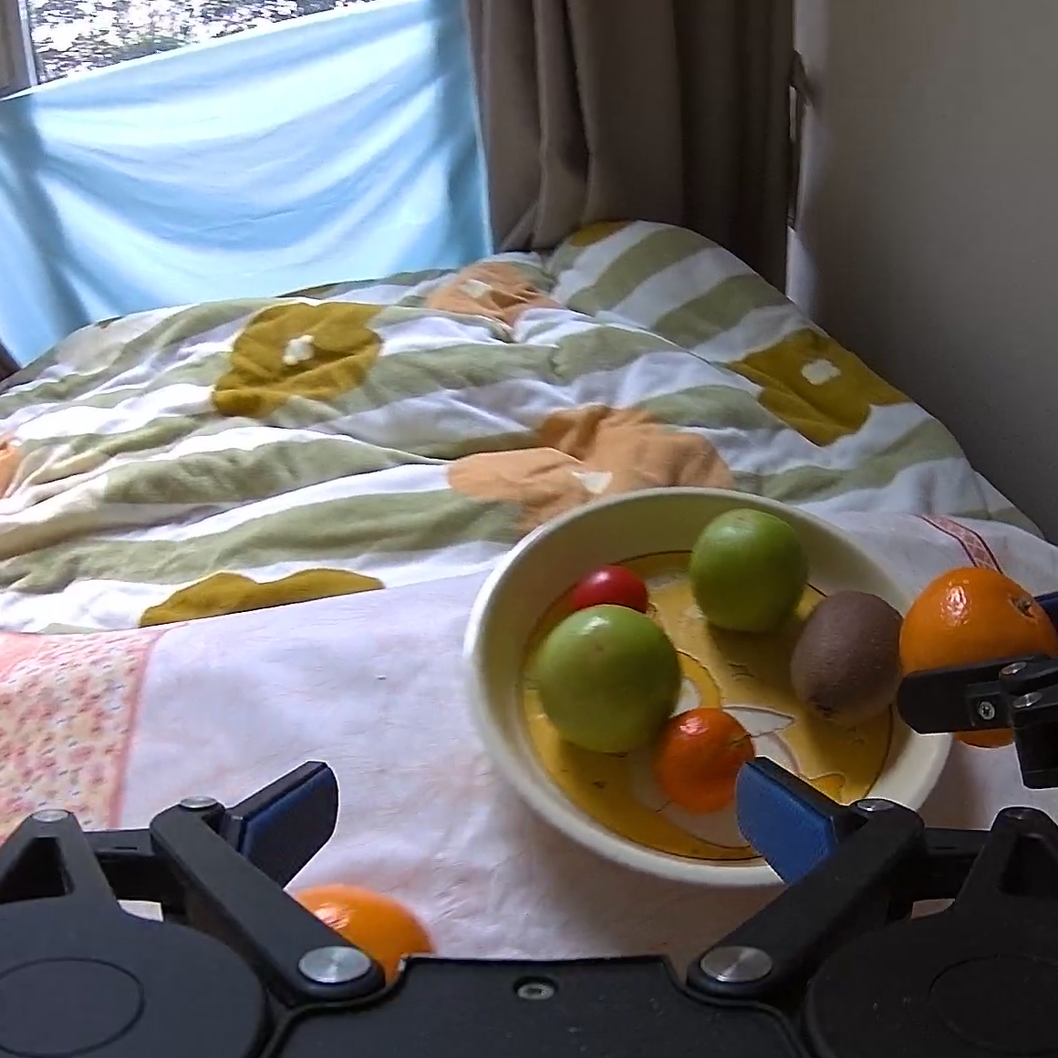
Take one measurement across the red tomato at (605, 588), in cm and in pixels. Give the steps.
Actual span ~ 3.2 cm
Endpoints: (573, 588), (647, 589)
Apparent span = sqrt((647 - 573)**2 + (589 - 588)**2) = 74 px
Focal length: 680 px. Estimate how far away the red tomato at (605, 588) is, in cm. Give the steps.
Distance = focal length * actual span / apparent span = 680 * 3.2 / 74 = 29.4 cm
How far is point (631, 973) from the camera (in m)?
0.063
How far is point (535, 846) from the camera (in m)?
0.240
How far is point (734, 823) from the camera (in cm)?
23.3
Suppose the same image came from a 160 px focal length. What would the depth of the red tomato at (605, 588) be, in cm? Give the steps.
Distance = focal length * actual span / apparent span = 160 * 3.2 / 74 = 6.9 cm
